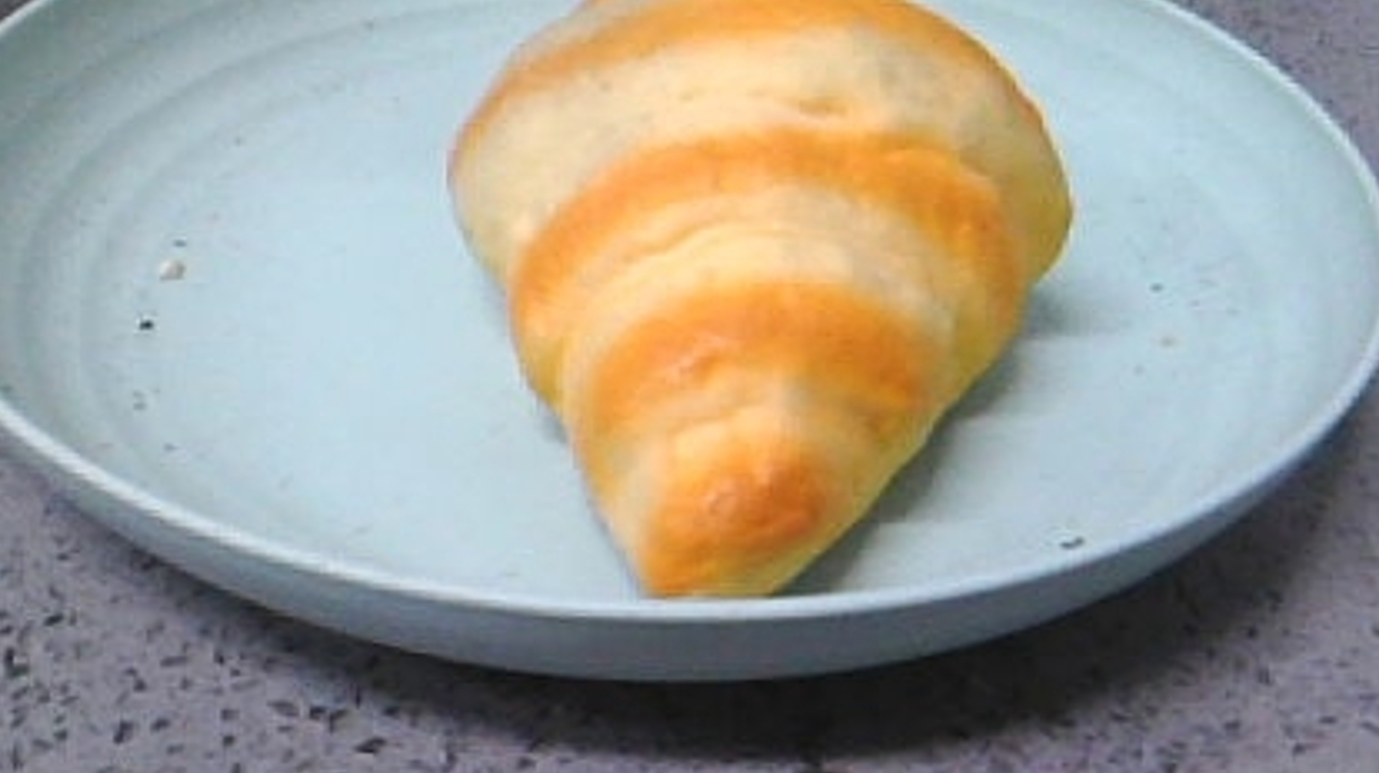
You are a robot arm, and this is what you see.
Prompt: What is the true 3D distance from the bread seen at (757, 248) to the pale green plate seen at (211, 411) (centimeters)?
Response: ~7.8 centimeters.

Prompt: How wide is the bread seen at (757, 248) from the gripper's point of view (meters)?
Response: ~0.074 meters.

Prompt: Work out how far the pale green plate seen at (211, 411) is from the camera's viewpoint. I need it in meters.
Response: ~0.214 meters.

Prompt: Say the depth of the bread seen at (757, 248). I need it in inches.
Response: ~7.6 inches.

